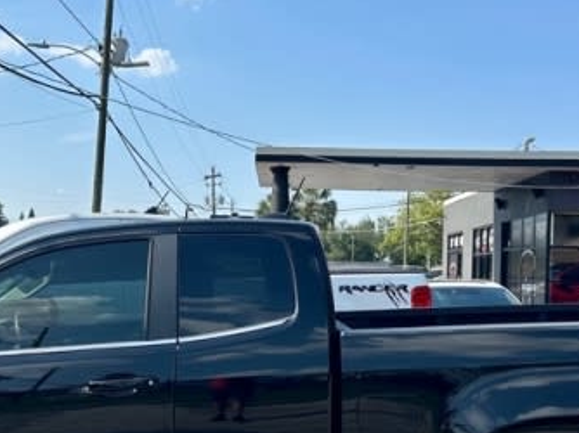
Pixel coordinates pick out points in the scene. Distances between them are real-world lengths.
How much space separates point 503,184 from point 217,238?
24.7 metres

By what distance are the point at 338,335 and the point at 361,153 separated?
18517 millimetres

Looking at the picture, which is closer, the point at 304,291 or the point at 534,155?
the point at 304,291

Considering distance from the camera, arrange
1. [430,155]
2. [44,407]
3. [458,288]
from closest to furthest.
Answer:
[44,407] < [458,288] < [430,155]

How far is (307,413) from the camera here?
410cm

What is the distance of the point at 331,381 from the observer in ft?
13.5

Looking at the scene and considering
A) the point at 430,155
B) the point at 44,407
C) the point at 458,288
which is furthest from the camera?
the point at 430,155

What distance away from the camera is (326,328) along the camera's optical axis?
4.21m

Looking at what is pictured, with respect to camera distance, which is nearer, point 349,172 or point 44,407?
point 44,407

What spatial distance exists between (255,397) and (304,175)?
71.5 feet

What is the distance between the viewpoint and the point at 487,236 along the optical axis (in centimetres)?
3377

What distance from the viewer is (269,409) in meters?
4.09

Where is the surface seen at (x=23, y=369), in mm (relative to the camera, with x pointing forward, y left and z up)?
(4021, 1097, -633)

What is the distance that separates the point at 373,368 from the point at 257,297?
58 centimetres

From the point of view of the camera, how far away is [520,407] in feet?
13.4

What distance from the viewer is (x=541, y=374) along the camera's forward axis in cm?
414

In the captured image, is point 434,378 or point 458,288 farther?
point 458,288

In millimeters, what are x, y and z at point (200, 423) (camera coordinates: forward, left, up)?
(4060, 368, -855)

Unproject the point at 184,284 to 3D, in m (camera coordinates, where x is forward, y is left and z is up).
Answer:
(4.29, 0.45, -0.30)

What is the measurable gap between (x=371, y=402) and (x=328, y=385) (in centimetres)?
19

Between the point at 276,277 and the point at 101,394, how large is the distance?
904 mm

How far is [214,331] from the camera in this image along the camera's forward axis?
421 cm

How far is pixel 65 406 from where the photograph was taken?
158 inches
